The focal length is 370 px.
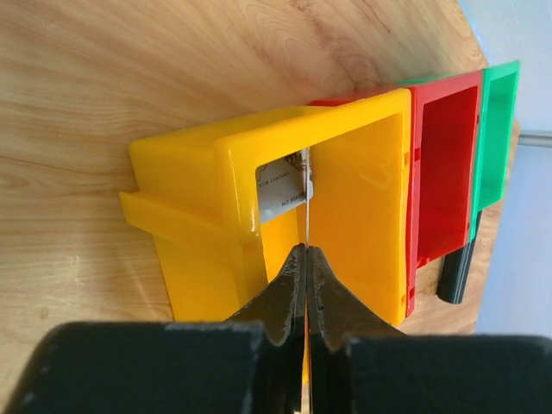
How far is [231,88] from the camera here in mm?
199

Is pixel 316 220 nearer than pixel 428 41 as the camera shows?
Yes

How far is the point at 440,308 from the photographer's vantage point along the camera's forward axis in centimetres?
56.0

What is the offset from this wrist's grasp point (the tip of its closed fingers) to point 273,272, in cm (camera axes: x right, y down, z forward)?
(-1.3, 2.4, 9.7)

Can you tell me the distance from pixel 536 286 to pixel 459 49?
2.021 feet

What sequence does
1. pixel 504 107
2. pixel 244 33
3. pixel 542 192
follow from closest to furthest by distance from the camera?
pixel 244 33, pixel 504 107, pixel 542 192

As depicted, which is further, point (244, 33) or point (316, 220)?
point (316, 220)

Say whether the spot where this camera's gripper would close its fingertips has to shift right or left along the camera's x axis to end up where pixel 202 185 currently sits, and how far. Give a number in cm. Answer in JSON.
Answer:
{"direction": "left", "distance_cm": 3.7}

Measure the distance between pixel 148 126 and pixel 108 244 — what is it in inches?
2.14

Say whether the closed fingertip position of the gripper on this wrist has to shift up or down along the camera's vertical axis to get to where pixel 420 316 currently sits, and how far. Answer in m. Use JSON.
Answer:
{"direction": "down", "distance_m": 0.133}

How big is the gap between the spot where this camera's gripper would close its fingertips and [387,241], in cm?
7.8

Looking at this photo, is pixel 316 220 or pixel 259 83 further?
pixel 316 220

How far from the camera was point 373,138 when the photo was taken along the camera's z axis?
193mm

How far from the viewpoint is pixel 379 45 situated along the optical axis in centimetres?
29.5

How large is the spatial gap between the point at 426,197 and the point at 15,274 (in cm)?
28.4

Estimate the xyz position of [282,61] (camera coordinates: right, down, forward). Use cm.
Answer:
(0.4, -8.6, 22.1)

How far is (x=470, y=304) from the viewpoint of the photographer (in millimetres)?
723

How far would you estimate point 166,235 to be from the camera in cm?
14.6

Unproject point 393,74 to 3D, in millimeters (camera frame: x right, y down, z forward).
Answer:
(104, -117, 321)

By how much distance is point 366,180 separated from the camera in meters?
0.205

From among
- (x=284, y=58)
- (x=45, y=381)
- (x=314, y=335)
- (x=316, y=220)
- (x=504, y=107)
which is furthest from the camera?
(x=504, y=107)

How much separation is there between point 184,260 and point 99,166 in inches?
2.02

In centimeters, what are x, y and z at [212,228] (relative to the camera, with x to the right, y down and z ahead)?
(-2.0, 0.7, 12.1)

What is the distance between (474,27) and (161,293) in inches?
18.53

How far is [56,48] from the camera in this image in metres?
0.140

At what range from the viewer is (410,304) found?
0.749 ft

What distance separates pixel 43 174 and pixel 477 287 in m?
0.803
